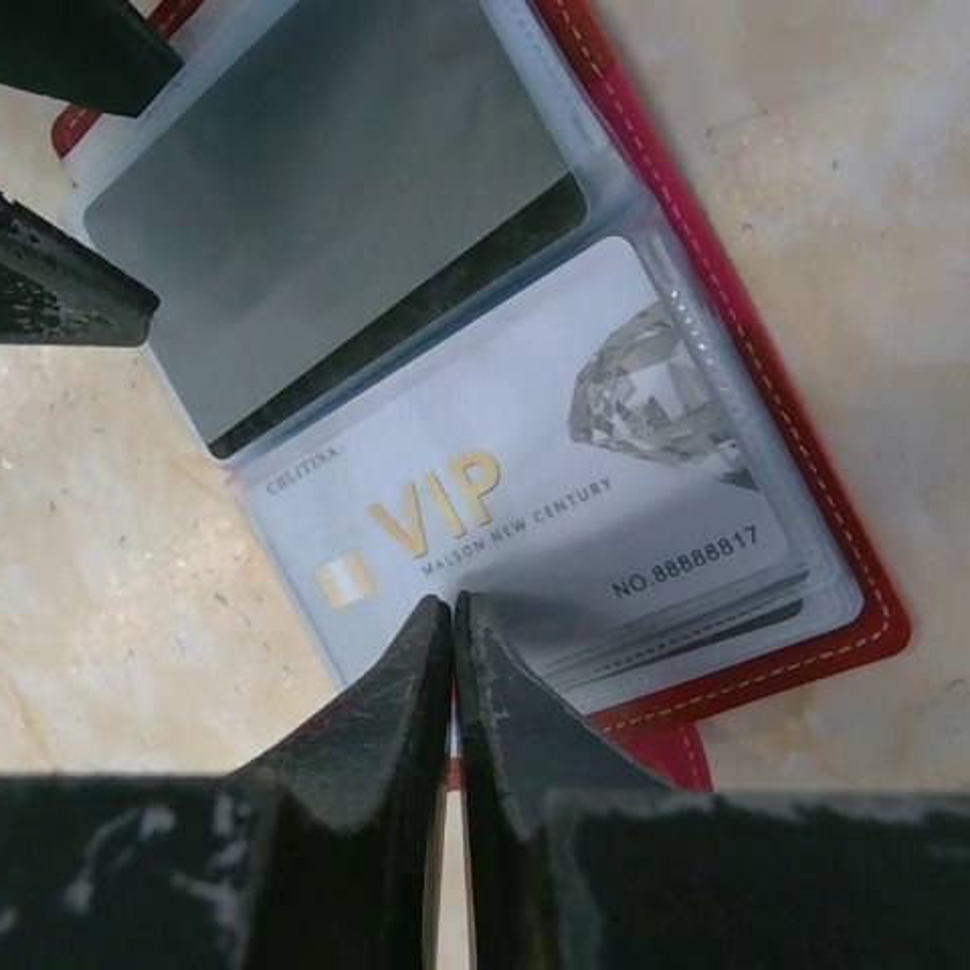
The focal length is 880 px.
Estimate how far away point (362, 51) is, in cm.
13.7
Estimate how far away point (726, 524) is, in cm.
12.8
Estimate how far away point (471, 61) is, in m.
0.132
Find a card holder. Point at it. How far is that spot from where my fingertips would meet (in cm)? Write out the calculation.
Where the fingertips would meet: at (454, 612), depth ≈ 14.9 cm
Card holder: at (550, 453), depth ≈ 13.8 cm
Forward = object depth - fingertip depth = 13.8 - 14.9 = -1.1 cm
Right of the fingertips ≈ 1.5 cm
Down from the fingertips ≈ -2.6 cm
Distance = √(forward² + right² + down²) = √((-1.1)² + 1.5² + (-2.6)²) = 3.2 cm
